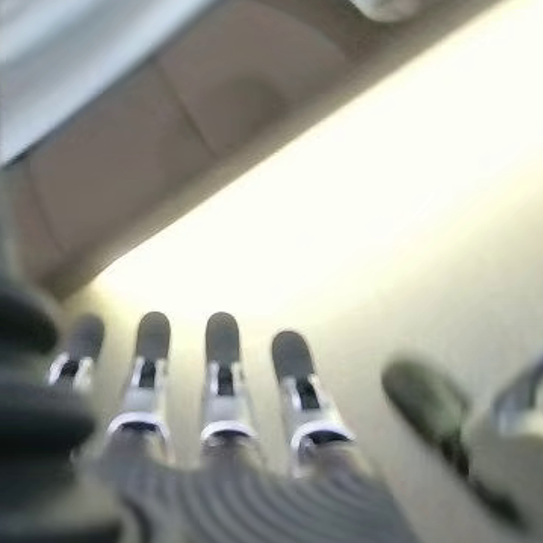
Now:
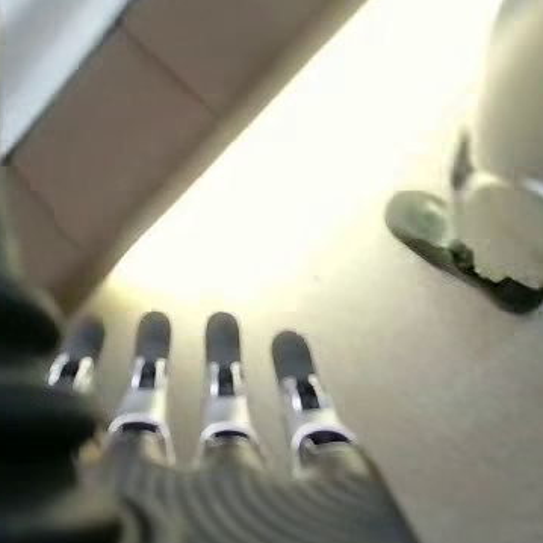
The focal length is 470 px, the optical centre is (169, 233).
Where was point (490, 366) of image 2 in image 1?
[435, 475]
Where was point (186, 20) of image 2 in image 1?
[209, 61]
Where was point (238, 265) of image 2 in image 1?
[216, 303]
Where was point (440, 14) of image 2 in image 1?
[472, 109]
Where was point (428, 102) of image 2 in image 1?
[440, 191]
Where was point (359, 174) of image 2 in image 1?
[353, 245]
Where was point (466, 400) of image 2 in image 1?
[400, 503]
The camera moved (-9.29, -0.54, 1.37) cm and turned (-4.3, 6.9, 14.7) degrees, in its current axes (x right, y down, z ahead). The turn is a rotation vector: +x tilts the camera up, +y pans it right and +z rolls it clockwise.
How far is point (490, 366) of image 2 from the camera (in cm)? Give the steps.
Same point in image 1: (435, 475)
Lens distortion: too large to triangulate
Estimated depth ≈ 54.1 cm
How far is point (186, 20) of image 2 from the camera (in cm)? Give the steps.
Same point in image 1: (209, 61)
Lens distortion: small
Without the rotation = (209, 61) rotated by (4.3, -6.9, -14.7) degrees = (102, 22)
Parallax in x = 102 - 186 = -84 px
Pixels from centre = 102 - 169 = -67 px
Depth = (focal length * move right - pixels from centre * move ahead) / parallax = (470 * (-9.29) - (-67) * 1.37) / (-84) = (-4366.3 - (-91.79)) / (-84) = -4274.51 / (-84) = 50.9 cm
